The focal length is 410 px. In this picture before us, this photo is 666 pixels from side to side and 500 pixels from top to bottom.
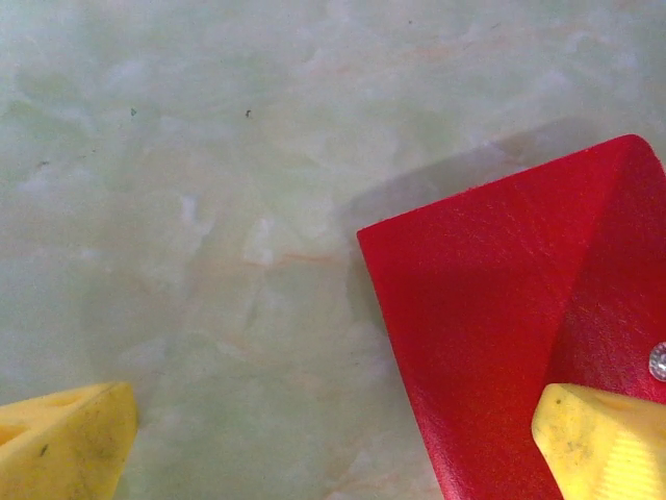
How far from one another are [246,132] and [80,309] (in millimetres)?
59

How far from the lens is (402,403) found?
10.2cm

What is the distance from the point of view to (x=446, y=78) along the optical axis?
0.112 m

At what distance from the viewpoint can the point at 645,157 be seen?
0.096 m

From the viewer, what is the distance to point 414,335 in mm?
92

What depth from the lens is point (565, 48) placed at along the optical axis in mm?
116

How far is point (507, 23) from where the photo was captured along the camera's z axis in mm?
115

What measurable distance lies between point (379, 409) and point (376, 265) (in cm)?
3.7

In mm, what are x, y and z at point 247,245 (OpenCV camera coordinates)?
(-21, -1, 102)

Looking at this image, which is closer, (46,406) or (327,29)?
(46,406)

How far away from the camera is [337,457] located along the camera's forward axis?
9.9 cm

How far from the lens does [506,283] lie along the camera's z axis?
0.305 feet

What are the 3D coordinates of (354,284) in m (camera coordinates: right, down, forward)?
(0.005, 0.009, 0.104)

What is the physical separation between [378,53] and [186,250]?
0.072 meters

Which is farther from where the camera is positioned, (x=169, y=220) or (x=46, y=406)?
(x=169, y=220)

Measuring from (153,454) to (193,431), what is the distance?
10mm

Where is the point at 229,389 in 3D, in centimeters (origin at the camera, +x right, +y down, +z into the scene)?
(-2.5, 3.4, 9.8)

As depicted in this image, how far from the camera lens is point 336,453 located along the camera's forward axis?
100mm

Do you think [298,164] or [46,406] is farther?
[298,164]

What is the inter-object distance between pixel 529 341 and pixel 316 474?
0.195 ft
